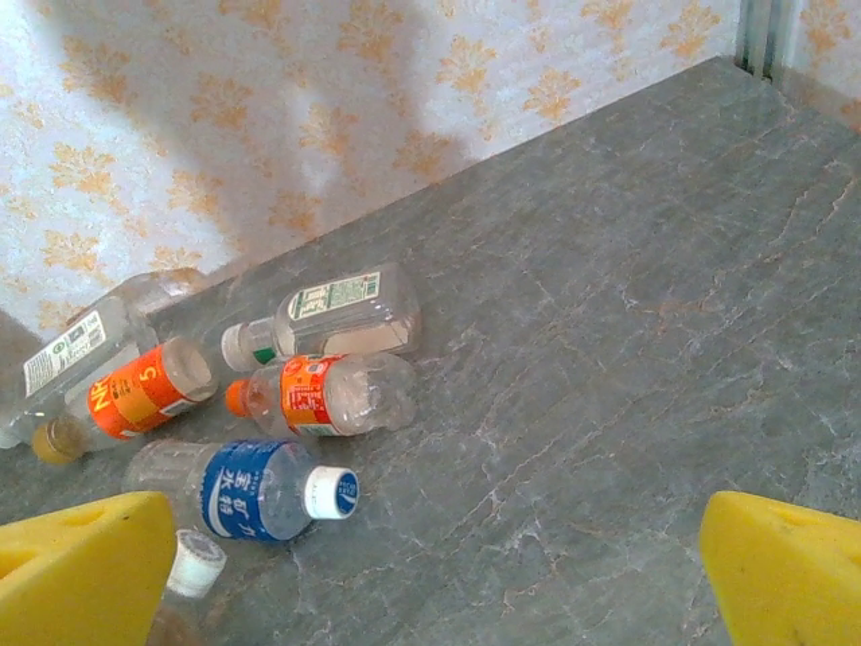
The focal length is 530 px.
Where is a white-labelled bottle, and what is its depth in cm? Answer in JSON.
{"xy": [363, 312], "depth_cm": 38.6}
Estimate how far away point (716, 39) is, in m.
0.518
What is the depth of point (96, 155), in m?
0.465
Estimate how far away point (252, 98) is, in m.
0.462
